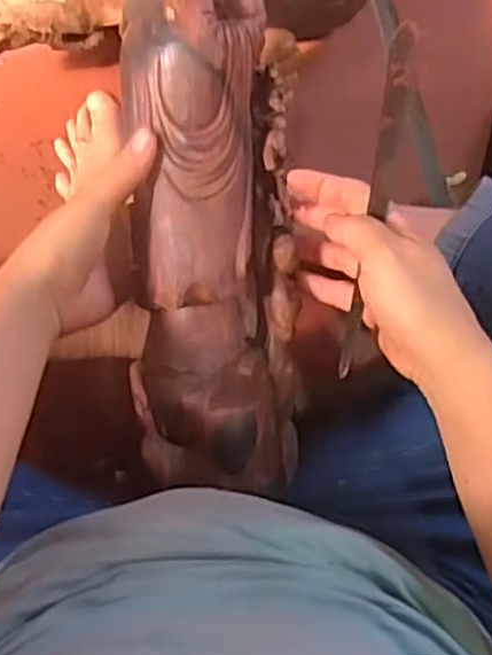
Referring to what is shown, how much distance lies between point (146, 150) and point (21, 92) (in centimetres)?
22.3

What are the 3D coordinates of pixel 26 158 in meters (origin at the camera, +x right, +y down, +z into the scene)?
(-0.176, -0.135, 0.602)

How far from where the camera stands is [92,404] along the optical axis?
24.86 inches

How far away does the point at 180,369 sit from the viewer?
0.46m

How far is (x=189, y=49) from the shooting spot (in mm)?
420

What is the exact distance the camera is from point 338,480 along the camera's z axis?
0.48m

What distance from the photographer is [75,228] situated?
0.42 metres

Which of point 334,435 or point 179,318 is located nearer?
point 179,318

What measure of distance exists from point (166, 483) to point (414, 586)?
0.18 meters

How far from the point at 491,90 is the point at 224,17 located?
0.30m

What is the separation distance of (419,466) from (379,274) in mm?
142

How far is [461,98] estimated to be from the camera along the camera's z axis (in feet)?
2.12

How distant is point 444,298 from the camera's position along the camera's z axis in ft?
1.26

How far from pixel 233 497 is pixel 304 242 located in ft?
0.55

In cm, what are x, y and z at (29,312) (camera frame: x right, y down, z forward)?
(-11.5, -0.8, 40.1)

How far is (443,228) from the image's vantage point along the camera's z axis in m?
0.50

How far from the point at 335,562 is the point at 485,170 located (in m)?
0.39

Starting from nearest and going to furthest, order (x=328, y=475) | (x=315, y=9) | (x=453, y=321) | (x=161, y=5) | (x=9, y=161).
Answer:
(x=453, y=321) → (x=161, y=5) → (x=328, y=475) → (x=315, y=9) → (x=9, y=161)

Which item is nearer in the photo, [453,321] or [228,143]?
[453,321]

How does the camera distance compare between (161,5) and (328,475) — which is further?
(328,475)

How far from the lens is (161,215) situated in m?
0.44

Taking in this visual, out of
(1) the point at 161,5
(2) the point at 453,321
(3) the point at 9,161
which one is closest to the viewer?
(2) the point at 453,321

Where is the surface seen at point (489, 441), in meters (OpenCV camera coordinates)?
(0.118, 0.055, 0.377)
